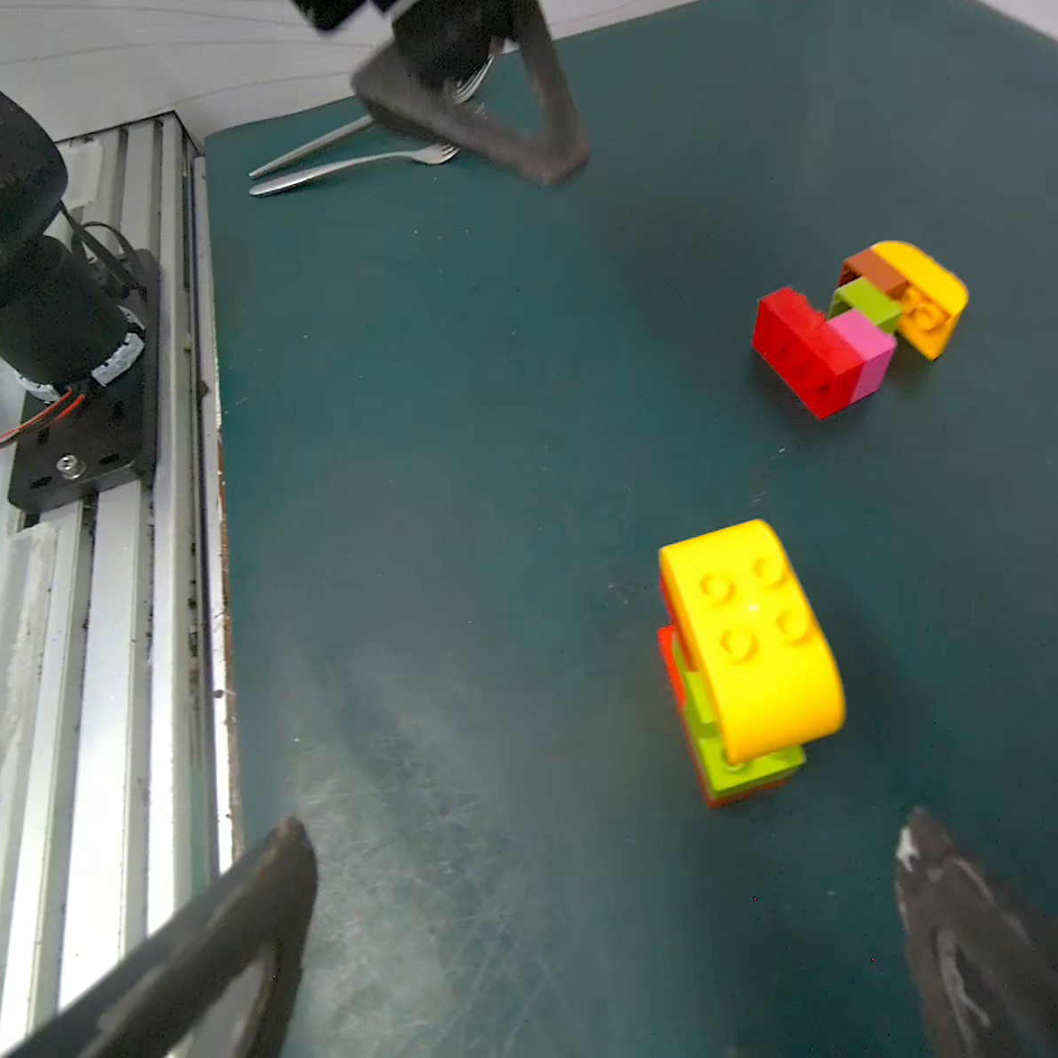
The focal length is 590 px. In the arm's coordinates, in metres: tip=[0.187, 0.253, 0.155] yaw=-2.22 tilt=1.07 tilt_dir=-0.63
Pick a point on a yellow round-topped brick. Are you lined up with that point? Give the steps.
Yellow round-topped brick: pixel (753, 637)
Going straight down, the gripper lands at: (610, 915)
Error right in the image ≈ 0.044 m
Error up in the image ≈ 0.061 m
Image right, in the arm's axes = (cos(yaw), sin(yaw)) = (cos(-2.22), sin(-2.22)) = (-0.605, -0.797)
Image up, in the arm's axes = (-sin(yaw), cos(yaw)) = (0.797, -0.605)
Move = error right · image right + error up · image up = 0.044 · (-0.605, -0.797) + 0.061 · (0.797, -0.605) = (0.022, -0.072) m
New position = tip + move = (0.187, 0.253) + (0.022, -0.072) = (0.209, 0.181) m
Distance to move = √(0.022² + (-0.072)²) = 0.075 m
Lined up (within 0.02 m)? 0.075 ≥ 0.02, so no
